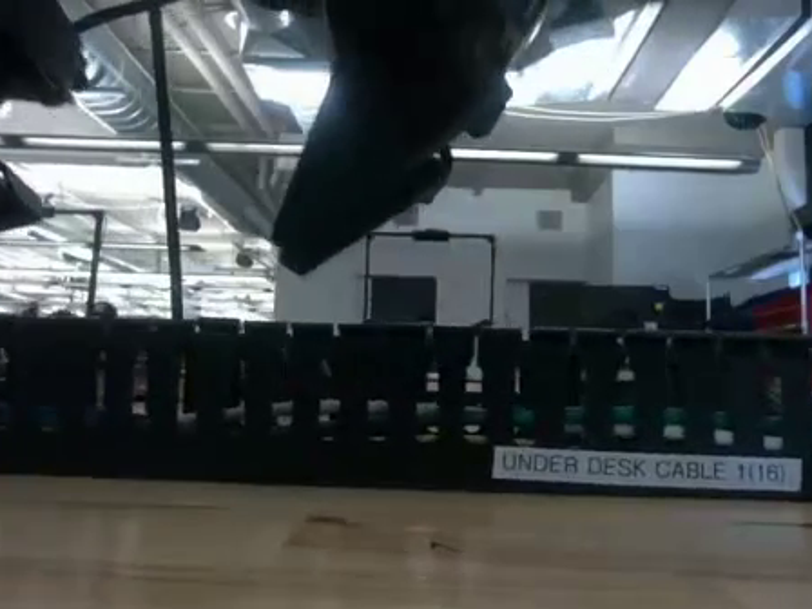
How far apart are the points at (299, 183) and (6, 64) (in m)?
0.157
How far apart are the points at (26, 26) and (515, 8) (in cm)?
19.7
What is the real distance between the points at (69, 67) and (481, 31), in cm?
19.6
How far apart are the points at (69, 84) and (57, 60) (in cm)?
2.1
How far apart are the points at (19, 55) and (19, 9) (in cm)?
1.9
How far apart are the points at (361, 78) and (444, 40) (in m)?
0.031
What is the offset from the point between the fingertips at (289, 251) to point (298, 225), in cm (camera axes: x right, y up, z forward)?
0.7, 0.6, -1.8
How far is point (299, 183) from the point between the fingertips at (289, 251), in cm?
2.8
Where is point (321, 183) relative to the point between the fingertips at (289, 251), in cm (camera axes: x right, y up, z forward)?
1.5, 1.9, -1.9
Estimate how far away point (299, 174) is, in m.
0.185
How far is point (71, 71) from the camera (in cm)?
26.3
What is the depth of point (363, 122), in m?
0.187
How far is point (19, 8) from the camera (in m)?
0.225
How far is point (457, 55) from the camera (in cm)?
17.1
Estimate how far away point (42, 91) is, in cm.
25.7
